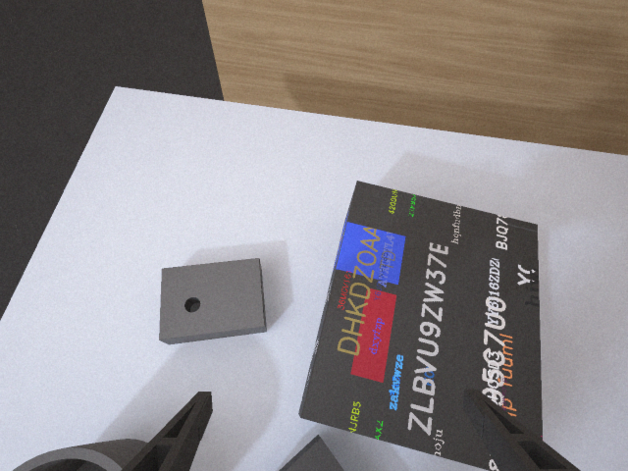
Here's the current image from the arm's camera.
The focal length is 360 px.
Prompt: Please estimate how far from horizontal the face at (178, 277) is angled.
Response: ~0°

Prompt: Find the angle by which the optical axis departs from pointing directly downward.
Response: ~25°

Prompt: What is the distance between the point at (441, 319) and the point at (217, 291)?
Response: ~6.0 in

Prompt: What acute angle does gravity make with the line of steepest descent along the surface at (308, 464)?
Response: ~90°

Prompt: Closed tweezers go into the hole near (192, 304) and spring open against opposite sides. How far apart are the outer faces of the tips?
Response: ~0.4 in

